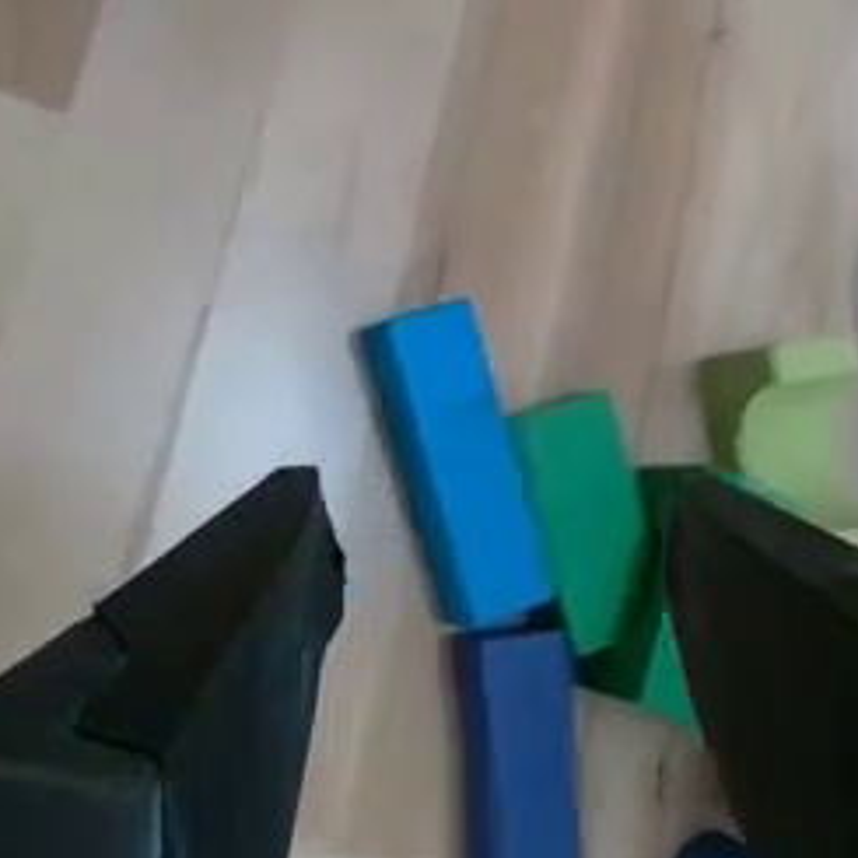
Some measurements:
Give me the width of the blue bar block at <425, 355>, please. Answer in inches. 1.1
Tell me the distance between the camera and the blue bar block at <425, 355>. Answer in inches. 10.5
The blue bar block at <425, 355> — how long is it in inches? 3.0
